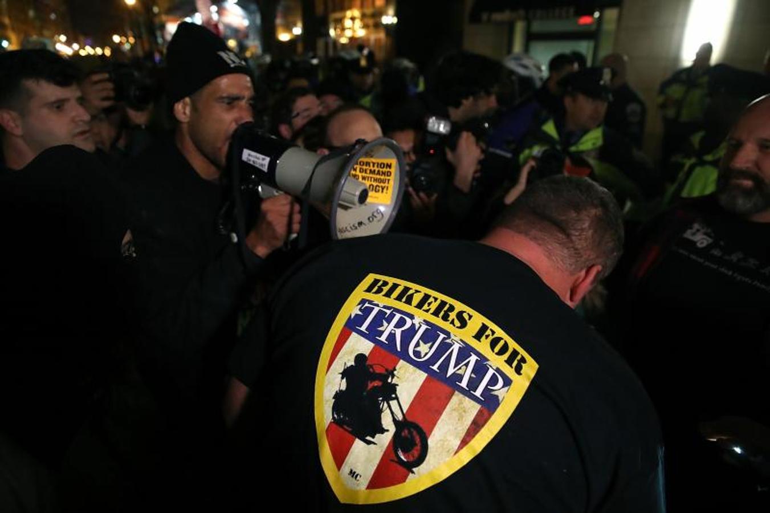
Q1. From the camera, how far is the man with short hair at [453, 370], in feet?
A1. 2.7 feet

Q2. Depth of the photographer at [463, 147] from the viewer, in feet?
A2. 6.1 feet

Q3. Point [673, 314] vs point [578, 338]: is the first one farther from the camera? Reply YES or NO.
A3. YES

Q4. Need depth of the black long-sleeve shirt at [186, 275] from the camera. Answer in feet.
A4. 4.1 feet

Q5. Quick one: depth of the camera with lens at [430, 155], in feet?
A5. 6.0 feet

